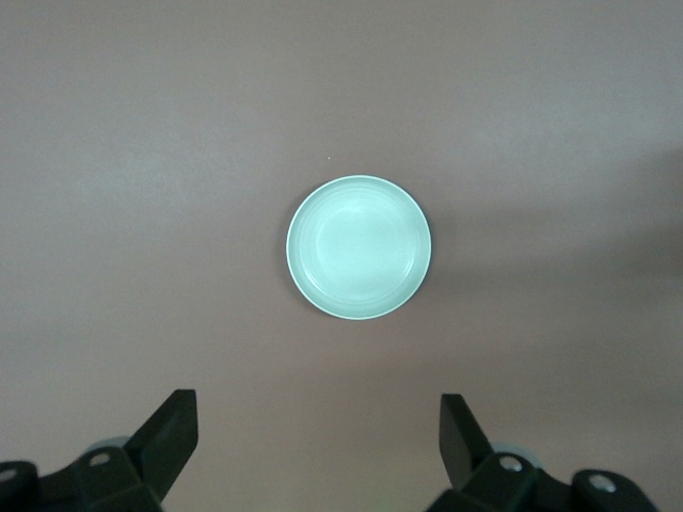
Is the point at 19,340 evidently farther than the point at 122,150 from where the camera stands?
Yes

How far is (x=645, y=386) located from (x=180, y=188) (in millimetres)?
675

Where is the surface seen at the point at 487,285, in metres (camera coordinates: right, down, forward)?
(0.187, 0.031, 0.542)

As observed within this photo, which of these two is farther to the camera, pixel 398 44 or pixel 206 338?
pixel 206 338

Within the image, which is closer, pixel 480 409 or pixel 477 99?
pixel 477 99

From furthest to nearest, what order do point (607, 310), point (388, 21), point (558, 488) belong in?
point (607, 310)
point (388, 21)
point (558, 488)

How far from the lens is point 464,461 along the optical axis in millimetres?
110

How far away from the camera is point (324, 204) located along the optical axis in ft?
1.720

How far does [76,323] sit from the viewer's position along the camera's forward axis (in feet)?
1.814

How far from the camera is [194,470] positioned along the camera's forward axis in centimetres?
60.0

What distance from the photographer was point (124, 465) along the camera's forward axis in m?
0.096

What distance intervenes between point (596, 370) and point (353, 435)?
34.3 cm

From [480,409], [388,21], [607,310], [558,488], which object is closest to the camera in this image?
[558,488]

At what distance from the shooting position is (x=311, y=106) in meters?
0.509

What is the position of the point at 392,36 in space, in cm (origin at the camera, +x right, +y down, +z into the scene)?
(5.8, -27.1, 49.7)

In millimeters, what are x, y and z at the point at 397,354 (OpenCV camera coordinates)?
(72, 126, 560)

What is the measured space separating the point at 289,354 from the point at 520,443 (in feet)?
1.186

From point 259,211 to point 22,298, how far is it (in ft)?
1.115

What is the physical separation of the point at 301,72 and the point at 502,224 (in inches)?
12.38

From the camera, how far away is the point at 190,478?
60.2 centimetres

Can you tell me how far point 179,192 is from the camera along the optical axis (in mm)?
525

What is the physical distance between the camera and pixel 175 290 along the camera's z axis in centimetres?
54.6

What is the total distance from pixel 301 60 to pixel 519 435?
0.582m
